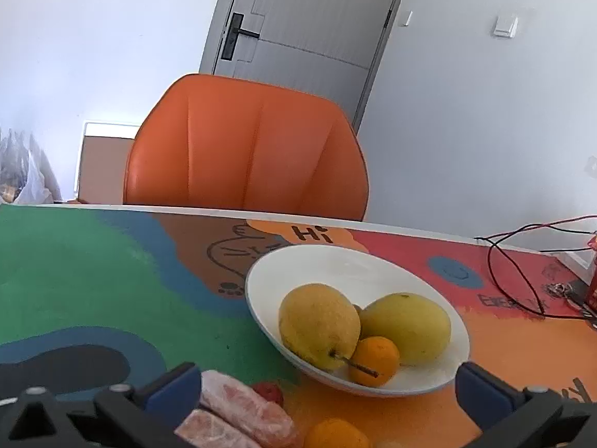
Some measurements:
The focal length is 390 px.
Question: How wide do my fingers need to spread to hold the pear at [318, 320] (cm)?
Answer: 6.2 centimetres

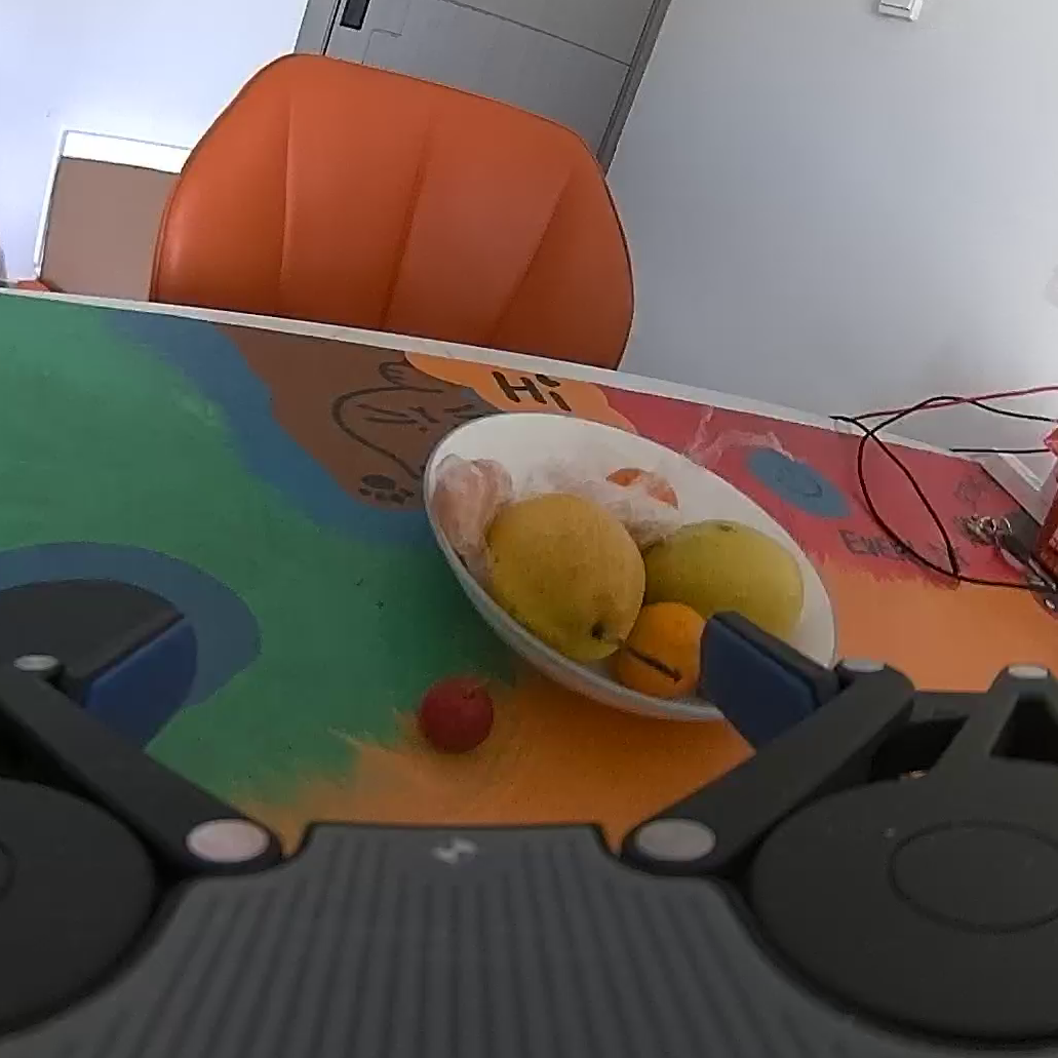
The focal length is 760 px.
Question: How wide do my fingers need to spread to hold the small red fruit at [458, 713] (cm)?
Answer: 2.6 centimetres

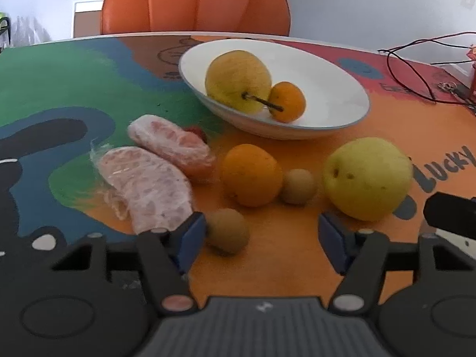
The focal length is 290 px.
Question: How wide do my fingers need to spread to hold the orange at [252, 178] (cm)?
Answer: 4.2 centimetres

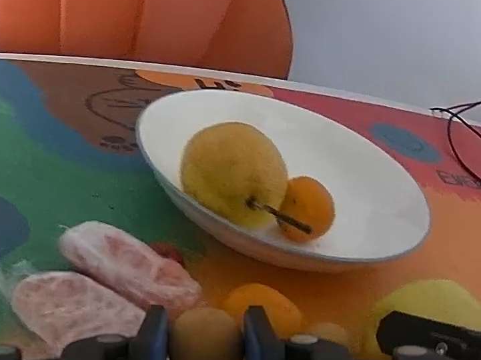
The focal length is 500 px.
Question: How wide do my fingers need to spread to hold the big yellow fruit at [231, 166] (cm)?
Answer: 6.1 centimetres

